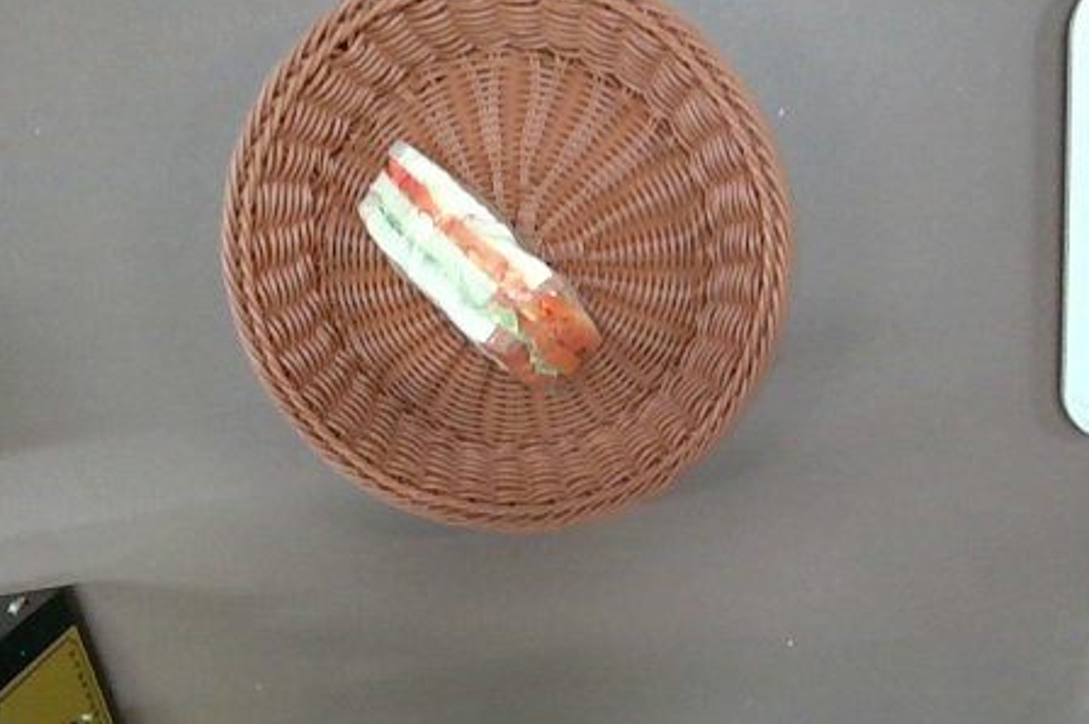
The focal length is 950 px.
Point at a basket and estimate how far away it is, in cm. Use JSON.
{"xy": [652, 392], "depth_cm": 54.9}
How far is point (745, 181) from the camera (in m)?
0.490
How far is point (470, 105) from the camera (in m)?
0.508
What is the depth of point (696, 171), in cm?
51.7
